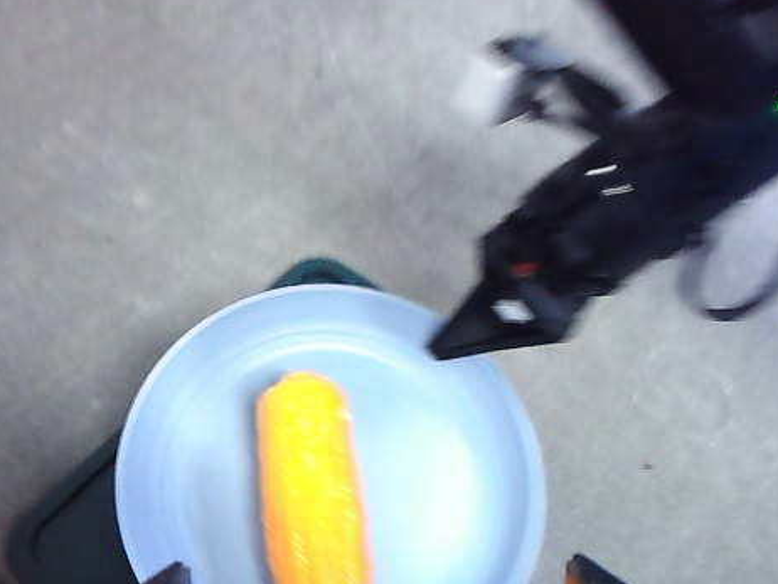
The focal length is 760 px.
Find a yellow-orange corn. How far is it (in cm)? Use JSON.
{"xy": [314, 517], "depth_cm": 34.1}
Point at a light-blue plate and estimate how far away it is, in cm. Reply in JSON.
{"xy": [445, 441], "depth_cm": 40.4}
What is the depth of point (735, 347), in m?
0.531
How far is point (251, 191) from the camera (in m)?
0.553
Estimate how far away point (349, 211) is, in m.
0.555
